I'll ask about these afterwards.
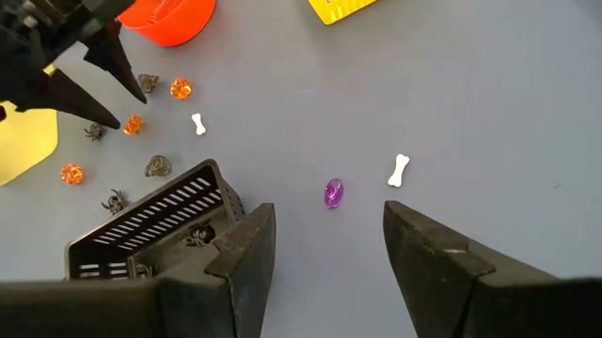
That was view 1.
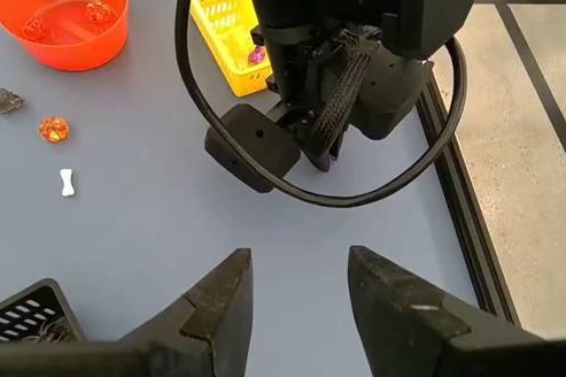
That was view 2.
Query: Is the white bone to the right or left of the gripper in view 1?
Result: right
